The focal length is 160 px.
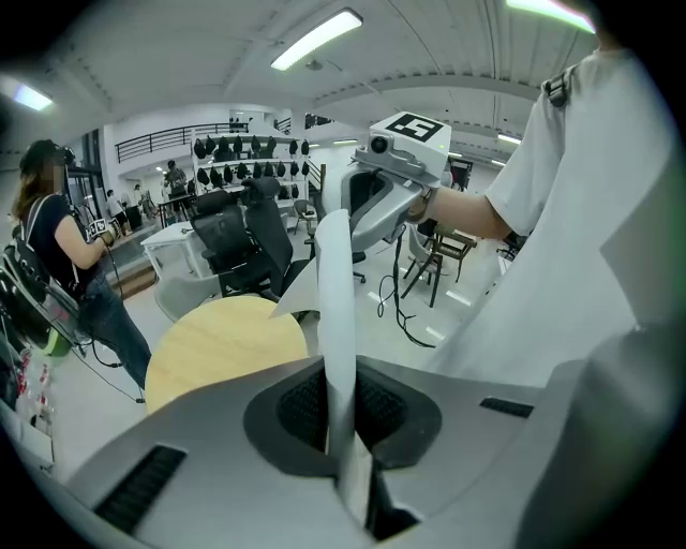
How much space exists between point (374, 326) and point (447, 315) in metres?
0.856

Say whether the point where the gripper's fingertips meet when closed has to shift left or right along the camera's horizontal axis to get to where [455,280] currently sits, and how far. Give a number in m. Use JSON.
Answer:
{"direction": "right", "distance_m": 1.661}

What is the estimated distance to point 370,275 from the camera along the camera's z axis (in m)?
2.156

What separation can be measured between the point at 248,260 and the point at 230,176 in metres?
1.560

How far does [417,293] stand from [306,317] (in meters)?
1.325

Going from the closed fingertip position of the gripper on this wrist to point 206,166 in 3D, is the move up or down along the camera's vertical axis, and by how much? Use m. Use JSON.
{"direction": "up", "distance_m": 1.531}

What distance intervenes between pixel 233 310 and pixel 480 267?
3494 millimetres

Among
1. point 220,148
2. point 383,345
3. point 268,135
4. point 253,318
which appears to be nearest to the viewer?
point 253,318

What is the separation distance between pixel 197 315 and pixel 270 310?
322 mm

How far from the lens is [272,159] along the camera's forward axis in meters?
2.257

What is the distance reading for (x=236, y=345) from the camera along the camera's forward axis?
46.8 cm

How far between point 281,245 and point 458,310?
198.1 cm

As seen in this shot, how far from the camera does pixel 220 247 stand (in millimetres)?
1288

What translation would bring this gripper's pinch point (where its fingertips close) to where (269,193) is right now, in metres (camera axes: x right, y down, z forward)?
(-0.434, -0.540, 0.751)

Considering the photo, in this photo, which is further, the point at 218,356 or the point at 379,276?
the point at 379,276

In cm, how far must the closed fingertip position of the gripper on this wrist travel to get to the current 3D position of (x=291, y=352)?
44.0

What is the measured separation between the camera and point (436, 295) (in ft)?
6.061

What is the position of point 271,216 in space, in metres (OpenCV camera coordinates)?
(-0.488, -0.417, 1.054)

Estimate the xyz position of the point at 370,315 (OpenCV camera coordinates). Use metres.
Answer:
(0.295, 0.412, 1.611)

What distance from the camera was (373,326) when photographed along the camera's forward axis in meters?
1.511

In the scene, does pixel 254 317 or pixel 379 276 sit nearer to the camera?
pixel 254 317

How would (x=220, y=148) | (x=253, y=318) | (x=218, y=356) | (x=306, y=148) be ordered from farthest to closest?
(x=306, y=148)
(x=220, y=148)
(x=253, y=318)
(x=218, y=356)

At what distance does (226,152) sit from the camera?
1.739 m

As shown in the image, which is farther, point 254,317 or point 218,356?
point 254,317

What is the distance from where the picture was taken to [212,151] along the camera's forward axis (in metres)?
1.587

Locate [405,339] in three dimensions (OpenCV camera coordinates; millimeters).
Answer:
(591, 589, 1381)

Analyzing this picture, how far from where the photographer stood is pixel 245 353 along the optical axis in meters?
0.451
